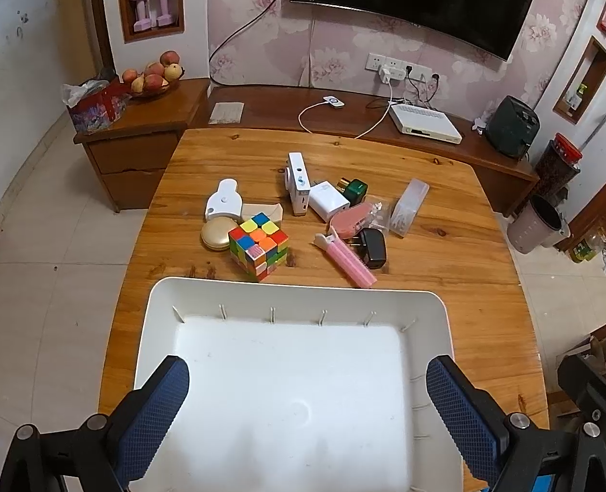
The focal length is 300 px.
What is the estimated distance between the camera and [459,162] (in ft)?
2.034

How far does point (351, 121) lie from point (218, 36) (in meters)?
0.730

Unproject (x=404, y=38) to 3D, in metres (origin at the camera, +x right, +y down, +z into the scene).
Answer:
(0.463, -0.984, 1.078)

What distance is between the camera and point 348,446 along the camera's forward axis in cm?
27.6

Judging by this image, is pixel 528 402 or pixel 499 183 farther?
pixel 499 183

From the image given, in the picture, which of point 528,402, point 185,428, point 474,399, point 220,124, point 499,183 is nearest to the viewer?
point 474,399

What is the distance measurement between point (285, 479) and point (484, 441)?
28.2 centimetres

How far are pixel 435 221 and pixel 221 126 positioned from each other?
0.902 metres

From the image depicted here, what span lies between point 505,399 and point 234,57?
1.525m

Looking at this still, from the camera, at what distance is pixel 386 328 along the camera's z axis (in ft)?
1.192

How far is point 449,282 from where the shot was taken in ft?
1.377

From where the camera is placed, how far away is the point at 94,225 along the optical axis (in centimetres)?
118.8

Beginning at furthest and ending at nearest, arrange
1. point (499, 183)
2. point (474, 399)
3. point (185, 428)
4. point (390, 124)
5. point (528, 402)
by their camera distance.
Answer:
point (499, 183) > point (390, 124) > point (528, 402) > point (185, 428) > point (474, 399)

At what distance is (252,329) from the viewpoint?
34.4 cm

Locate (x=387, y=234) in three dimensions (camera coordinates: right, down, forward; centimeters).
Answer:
(13.4, -2.0, 45.7)

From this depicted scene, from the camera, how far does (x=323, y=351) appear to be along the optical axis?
33.9 centimetres

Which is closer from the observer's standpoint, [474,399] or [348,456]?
[474,399]

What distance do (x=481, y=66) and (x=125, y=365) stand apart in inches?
70.72

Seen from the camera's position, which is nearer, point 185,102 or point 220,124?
point 185,102

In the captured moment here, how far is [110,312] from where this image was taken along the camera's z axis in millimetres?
967

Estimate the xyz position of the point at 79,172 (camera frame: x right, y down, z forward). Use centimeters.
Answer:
(-135.8, -48.8, 139.2)

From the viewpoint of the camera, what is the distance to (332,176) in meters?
0.519

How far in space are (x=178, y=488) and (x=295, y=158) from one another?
1.567 feet
